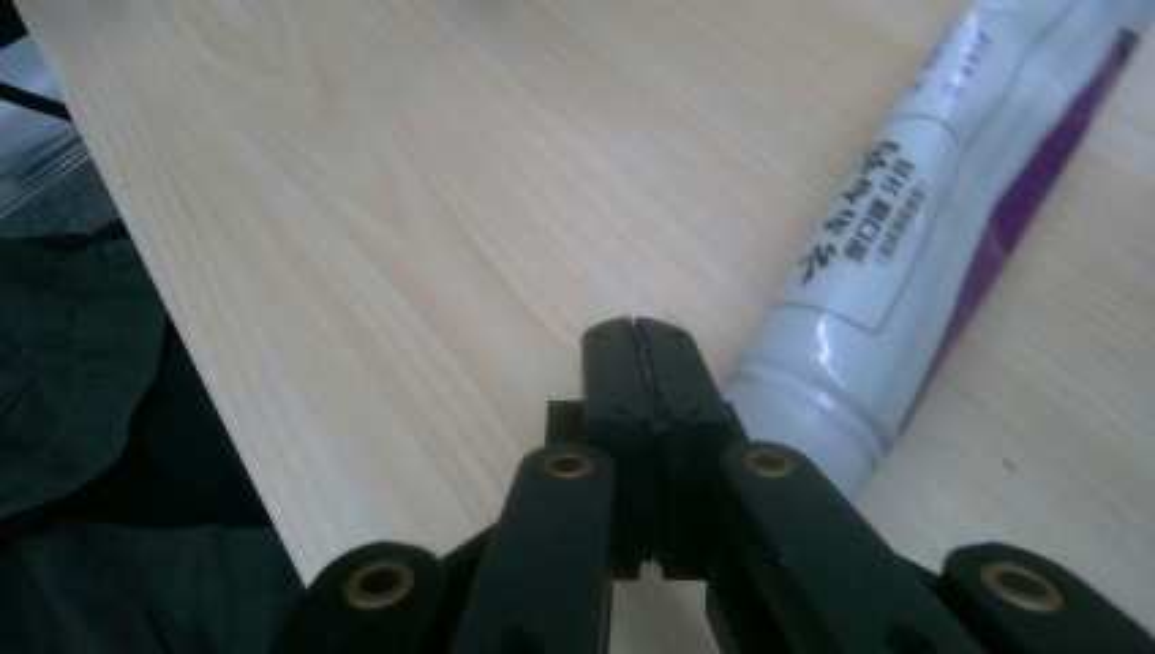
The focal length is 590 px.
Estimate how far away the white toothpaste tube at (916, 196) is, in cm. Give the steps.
Actual span: about 3.6 cm
Opposite edges: (862, 163), (1008, 253)
Apparent span = sqrt((1008 - 862)^2 + (253 - 163)^2) = 172 px
Depth = focal length * actual span / apparent span = 590 * 3.6 / 172 = 12.3 cm
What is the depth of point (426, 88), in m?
0.174
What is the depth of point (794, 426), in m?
0.089
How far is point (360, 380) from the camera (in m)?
0.140
